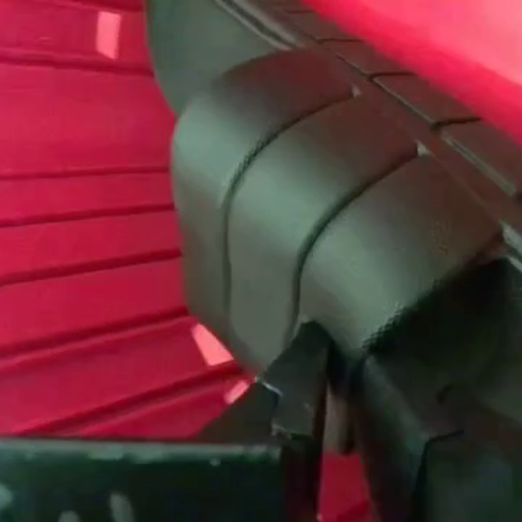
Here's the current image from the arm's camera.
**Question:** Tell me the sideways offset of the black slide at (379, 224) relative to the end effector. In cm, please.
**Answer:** right: 0.8 cm

